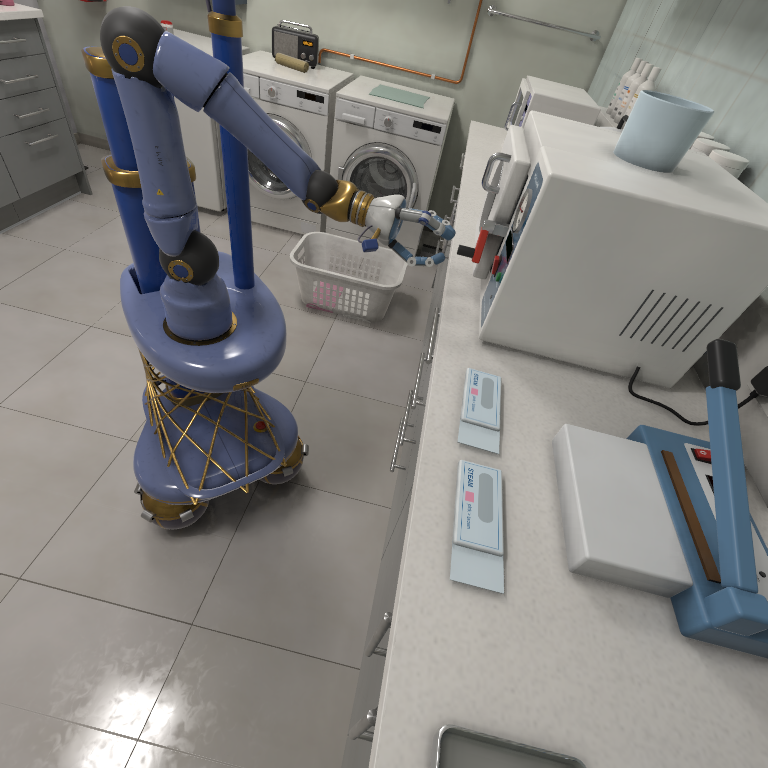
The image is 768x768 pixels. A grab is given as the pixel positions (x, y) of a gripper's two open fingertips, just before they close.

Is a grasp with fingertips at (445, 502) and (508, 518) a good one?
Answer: Yes

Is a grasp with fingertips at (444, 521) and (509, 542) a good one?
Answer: Yes

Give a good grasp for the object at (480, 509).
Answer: [[444, 513], [508, 530]]

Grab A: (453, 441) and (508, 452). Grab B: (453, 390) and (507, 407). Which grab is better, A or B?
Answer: B

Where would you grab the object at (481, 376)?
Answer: [[454, 403], [504, 416]]

